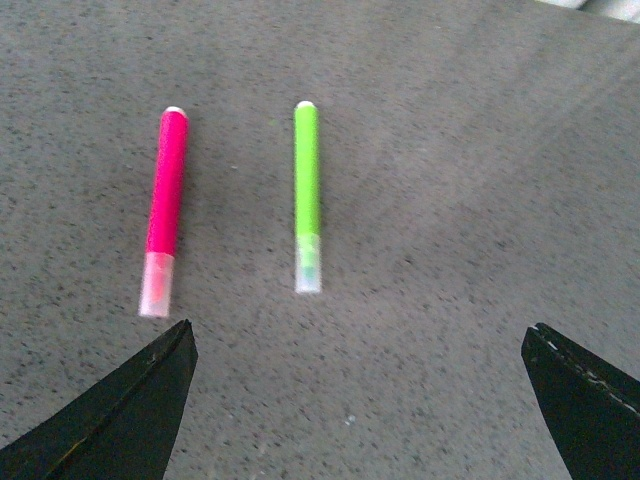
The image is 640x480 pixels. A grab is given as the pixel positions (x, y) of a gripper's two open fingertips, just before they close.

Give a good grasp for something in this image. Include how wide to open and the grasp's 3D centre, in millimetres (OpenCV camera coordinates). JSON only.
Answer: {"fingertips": [[278, 187], [332, 191]], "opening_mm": 35, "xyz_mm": [-10, -36, 259]}

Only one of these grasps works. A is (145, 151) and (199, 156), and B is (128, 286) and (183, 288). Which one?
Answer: A

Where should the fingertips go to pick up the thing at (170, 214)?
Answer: [[135, 197], [197, 201]]

